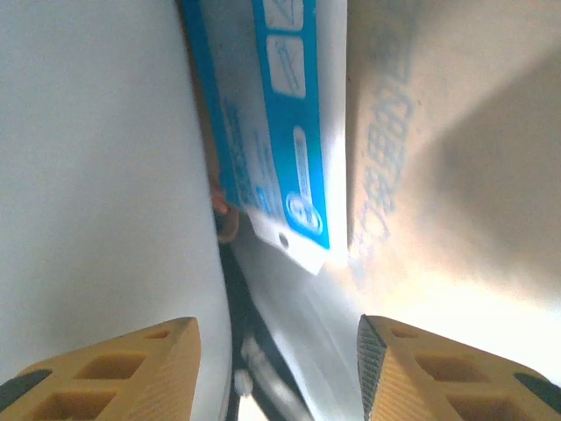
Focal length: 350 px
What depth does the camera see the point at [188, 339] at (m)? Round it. 0.08 m
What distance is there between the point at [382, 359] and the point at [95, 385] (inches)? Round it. 2 in
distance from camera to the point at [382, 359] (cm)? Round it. 7 cm
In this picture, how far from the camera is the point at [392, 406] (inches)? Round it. 3 in
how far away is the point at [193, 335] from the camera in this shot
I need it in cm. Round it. 9 cm
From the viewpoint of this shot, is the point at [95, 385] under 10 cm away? Yep
